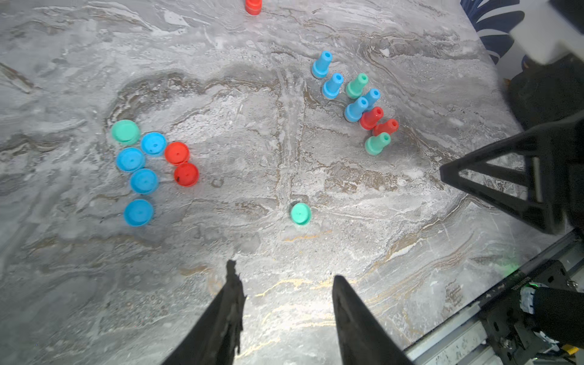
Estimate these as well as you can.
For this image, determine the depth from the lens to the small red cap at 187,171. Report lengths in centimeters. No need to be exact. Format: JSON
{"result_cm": 23}

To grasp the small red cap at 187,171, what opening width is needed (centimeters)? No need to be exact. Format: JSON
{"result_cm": 3}

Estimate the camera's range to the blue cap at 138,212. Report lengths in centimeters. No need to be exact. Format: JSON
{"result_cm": 21}

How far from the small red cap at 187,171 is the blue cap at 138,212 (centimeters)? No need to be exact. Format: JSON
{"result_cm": 6}

